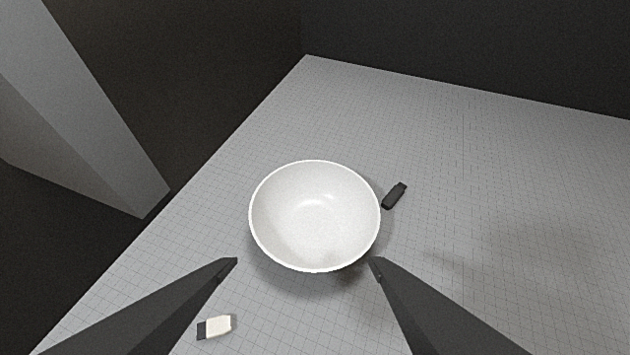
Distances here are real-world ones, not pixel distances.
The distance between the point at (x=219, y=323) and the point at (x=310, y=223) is 5 inches.
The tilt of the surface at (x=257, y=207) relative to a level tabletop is 66°.
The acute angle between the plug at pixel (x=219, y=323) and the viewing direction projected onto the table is 74°.
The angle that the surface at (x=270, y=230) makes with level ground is 48°.
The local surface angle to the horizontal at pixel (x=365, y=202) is 63°.
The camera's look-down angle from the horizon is 50°.
